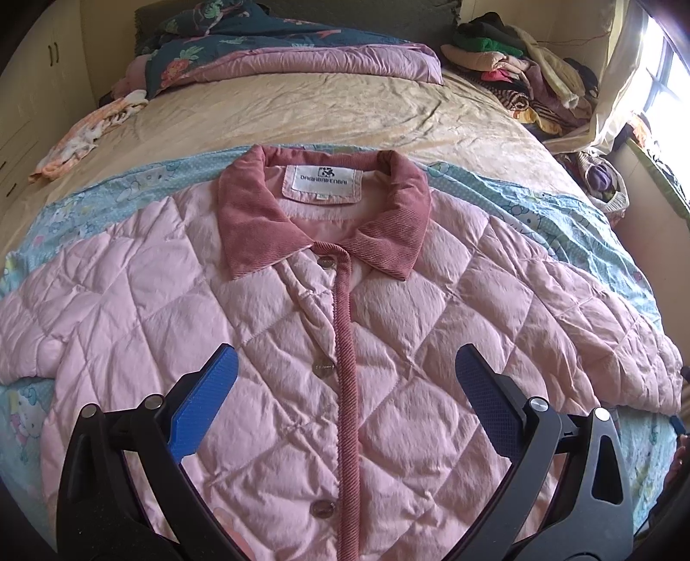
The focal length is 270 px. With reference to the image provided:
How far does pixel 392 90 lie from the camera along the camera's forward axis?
65.3 centimetres

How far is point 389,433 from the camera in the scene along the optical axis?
0.15m

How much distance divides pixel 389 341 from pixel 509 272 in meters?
0.15

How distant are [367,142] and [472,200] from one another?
20.5 centimetres

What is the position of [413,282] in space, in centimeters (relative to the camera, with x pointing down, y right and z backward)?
(0.7, 5.9, -22.3)

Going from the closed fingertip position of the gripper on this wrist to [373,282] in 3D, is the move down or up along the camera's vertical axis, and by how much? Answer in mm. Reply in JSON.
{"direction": "up", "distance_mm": 29}

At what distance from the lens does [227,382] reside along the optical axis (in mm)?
98

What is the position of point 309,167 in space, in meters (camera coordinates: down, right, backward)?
(-0.128, -0.041, -0.299)

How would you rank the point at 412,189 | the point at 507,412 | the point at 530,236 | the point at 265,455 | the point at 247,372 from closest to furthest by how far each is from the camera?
the point at 507,412
the point at 265,455
the point at 247,372
the point at 412,189
the point at 530,236

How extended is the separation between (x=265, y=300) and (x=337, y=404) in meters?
0.10

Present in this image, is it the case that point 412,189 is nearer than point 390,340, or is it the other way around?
point 390,340

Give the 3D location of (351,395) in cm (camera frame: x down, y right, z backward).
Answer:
(8.1, 0.5, -16.6)

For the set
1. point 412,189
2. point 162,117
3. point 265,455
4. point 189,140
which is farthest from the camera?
point 162,117

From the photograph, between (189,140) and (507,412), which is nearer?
(507,412)

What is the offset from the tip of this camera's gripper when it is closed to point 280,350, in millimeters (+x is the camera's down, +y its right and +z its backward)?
(19, -46, -52)

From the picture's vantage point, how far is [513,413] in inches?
2.40

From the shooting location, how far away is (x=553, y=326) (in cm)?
19.2

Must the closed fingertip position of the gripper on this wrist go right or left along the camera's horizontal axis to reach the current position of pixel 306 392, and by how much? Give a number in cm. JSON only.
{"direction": "left", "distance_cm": 2.5}

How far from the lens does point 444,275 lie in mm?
230

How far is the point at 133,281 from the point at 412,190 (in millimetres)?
300

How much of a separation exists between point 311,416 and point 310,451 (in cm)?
2.4

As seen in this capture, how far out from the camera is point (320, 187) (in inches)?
11.50

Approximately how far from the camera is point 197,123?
0.46 metres

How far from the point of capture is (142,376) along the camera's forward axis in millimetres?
150

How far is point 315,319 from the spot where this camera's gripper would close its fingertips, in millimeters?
71

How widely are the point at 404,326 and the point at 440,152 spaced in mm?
370

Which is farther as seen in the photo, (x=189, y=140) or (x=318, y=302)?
(x=189, y=140)
